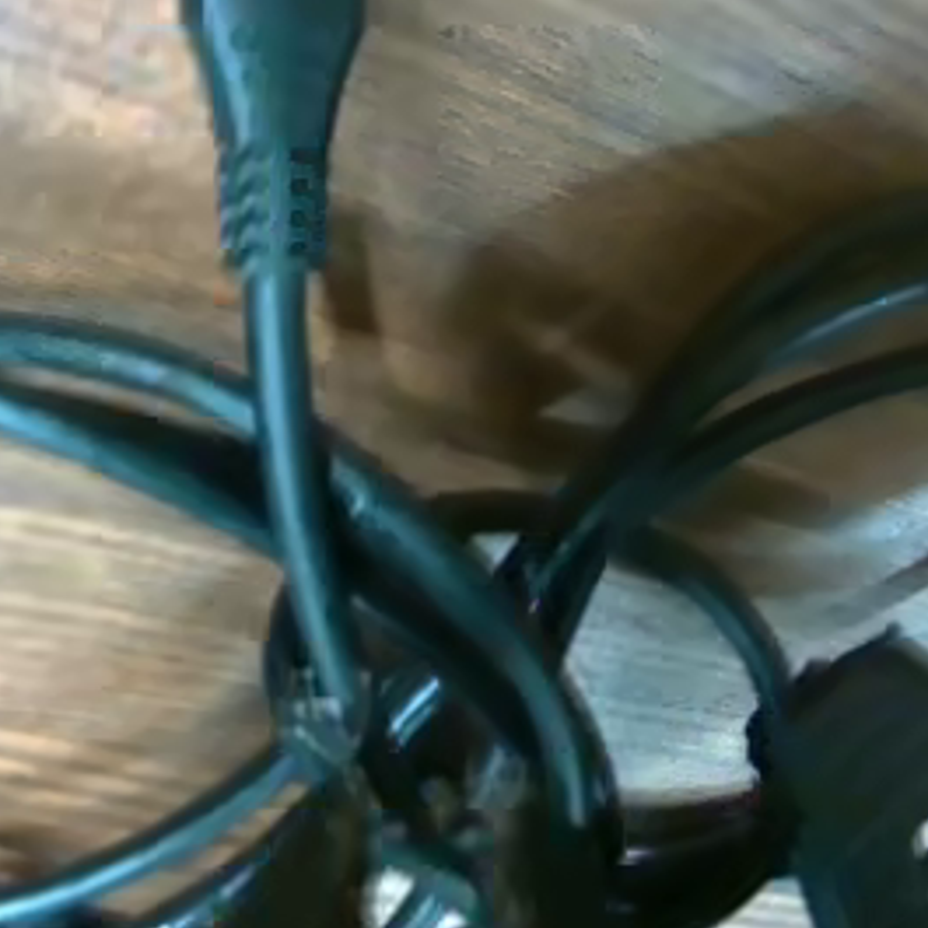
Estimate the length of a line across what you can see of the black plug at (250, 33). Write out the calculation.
True span ≈ 1.3 cm
Edges: (190, 33), (358, 33)
Span in the image = 358 − 190 = 168 px
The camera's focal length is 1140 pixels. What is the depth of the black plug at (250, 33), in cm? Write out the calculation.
Distance from the camera = focal length × true span ÷ span in the image = 1140 × 1.3 ÷ 168 = 8.8 cm
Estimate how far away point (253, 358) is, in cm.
9.6
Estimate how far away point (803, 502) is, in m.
0.161
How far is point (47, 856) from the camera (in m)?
0.166
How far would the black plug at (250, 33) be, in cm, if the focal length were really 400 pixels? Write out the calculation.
Distance from the camera = focal length × true span ÷ span in the image = 400 × 1.3 ÷ 168 = 3.1 cm
